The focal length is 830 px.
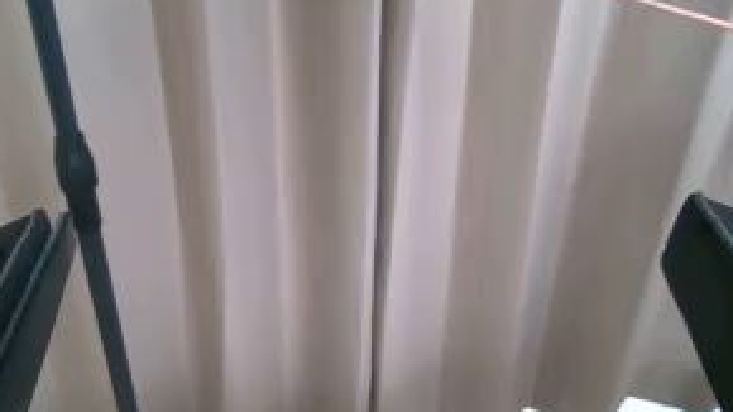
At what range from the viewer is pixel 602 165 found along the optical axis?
1.144 metres

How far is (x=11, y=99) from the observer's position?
0.903 meters

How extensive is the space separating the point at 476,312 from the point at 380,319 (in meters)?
0.169

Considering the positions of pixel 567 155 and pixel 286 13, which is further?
pixel 567 155

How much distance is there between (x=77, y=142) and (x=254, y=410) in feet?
2.296

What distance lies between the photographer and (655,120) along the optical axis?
3.539 ft

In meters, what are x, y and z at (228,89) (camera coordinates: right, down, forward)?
(-0.157, -0.130, 0.933)

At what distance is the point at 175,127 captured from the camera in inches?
37.92

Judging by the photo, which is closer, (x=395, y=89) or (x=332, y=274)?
(x=395, y=89)

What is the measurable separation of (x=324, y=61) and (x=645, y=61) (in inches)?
15.59

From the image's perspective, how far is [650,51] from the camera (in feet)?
3.379

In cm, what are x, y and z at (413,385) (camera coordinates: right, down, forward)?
(7.3, 28.9, 132.1)

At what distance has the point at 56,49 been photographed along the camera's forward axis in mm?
624

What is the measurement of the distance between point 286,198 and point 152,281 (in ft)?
0.714

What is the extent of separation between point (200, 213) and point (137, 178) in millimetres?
89

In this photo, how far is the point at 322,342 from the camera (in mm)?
1217

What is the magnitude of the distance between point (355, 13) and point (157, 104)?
0.810 ft

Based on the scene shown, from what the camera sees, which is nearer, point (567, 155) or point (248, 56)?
point (248, 56)

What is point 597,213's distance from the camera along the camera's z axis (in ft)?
3.912

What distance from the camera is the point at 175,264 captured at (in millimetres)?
1089

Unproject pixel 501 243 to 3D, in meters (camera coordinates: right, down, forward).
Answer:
(0.184, 0.054, 1.156)
